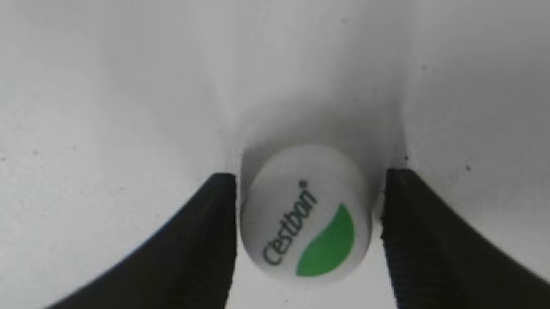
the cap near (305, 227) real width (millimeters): 29
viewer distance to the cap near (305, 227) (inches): 4
